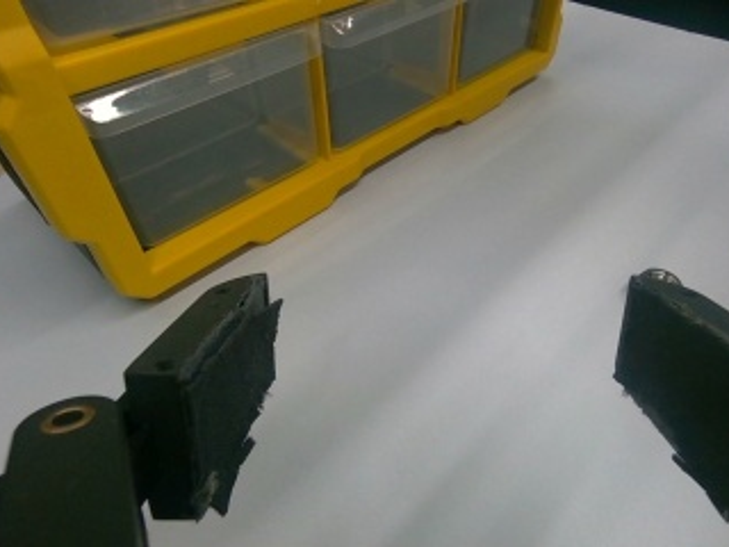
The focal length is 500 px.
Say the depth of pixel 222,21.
Looks like 8.4 inches.

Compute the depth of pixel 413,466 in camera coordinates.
7.8 inches, roughly.

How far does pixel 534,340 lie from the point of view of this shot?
The camera is 9.4 inches from pixel 534,340.

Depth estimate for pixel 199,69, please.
Somewhere near 8.4 inches.

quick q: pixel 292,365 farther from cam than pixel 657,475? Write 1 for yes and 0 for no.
1

